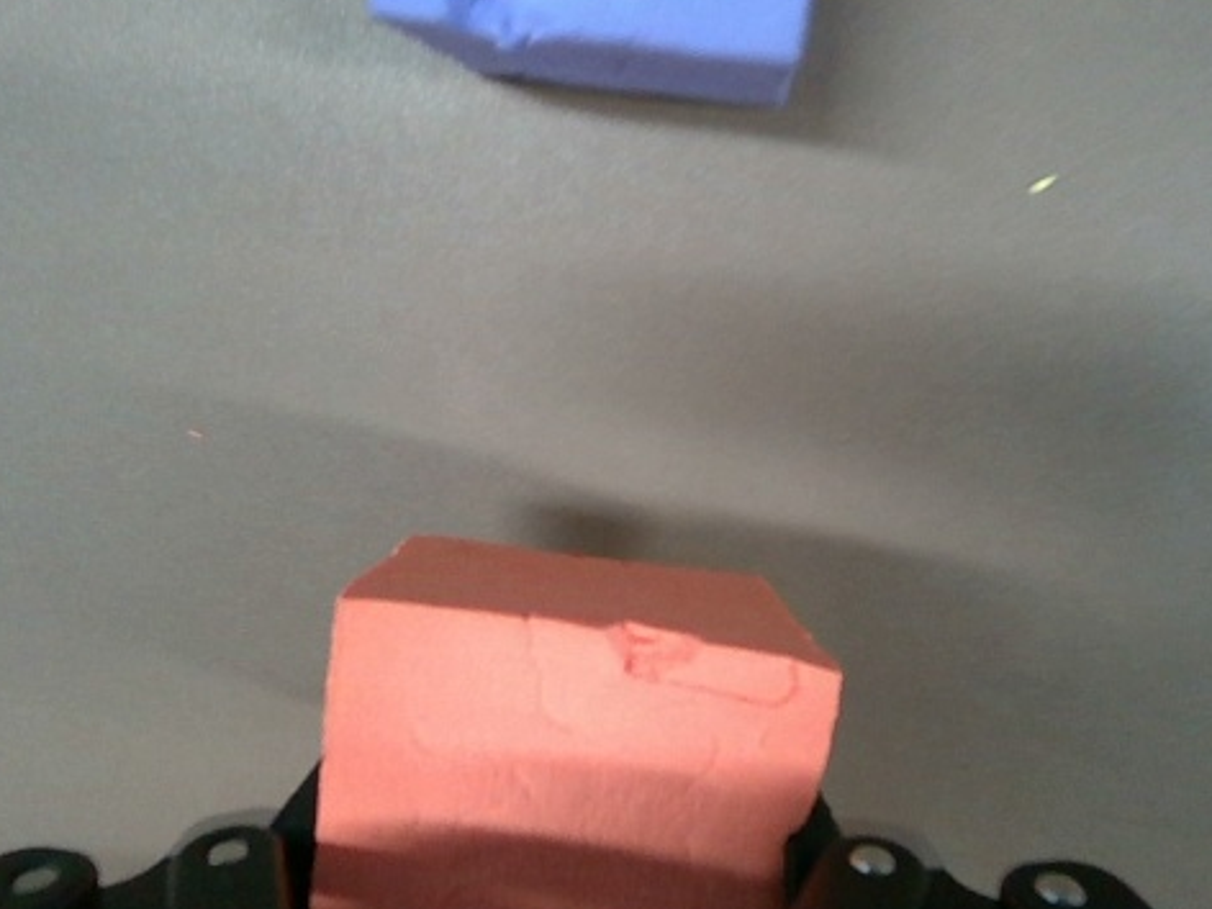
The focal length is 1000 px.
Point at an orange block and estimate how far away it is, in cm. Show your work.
Position in the image: (576, 748)
Endpoints: (323, 779), (804, 814)
Span in the image = sqrt((804 - 323)**2 + (814 - 779)**2) = 482 px
Physical span ~ 5.6 cm
Depth = focal length * physical span / span in the image = 1000 * 5.6 / 482 = 11.6 cm
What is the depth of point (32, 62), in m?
0.202
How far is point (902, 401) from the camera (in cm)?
19.9
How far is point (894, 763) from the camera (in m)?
0.215
